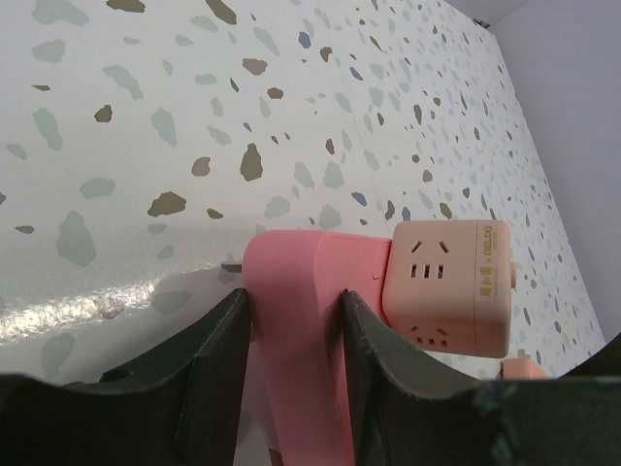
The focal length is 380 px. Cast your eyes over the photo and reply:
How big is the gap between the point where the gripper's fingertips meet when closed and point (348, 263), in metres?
0.025

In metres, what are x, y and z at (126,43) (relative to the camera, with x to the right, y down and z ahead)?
(-0.093, -0.094, 0.183)

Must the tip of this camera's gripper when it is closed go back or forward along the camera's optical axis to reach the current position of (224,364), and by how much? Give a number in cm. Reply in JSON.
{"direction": "back", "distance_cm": 5.2}

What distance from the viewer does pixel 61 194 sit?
14.7 centimetres

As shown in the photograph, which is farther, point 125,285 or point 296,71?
point 296,71

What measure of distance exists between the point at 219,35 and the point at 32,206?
0.484ft

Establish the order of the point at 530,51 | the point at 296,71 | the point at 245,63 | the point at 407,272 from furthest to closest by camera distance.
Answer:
the point at 530,51
the point at 296,71
the point at 245,63
the point at 407,272

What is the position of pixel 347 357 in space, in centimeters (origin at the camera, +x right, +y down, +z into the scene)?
(1.0, 3.7, 11.6)

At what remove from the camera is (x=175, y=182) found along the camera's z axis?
0.181 metres

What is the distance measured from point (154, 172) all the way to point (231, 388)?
114mm

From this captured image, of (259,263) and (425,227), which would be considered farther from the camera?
(425,227)

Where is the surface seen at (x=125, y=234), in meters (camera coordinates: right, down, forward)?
(-0.081, -0.001, 0.159)

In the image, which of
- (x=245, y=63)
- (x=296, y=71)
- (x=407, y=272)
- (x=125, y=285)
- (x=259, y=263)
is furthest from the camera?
(x=296, y=71)

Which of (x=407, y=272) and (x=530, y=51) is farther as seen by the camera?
(x=530, y=51)

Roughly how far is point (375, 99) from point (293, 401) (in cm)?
26.6

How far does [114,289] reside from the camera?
5.94 inches

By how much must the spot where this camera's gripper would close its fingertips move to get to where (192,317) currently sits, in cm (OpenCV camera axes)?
(-4.7, 1.2, 2.1)

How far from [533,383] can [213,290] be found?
0.162 metres

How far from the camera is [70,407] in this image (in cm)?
4.0

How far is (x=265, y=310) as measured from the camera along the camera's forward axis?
0.444 feet

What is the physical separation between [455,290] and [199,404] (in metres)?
0.130

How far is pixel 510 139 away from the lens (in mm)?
572

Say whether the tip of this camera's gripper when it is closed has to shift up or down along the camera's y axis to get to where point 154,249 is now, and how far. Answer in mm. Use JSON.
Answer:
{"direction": "up", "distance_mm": 18}

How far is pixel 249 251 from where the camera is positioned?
0.452 feet

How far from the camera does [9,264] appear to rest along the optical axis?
130mm

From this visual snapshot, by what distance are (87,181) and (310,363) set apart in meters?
0.117

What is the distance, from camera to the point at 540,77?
26.20 inches
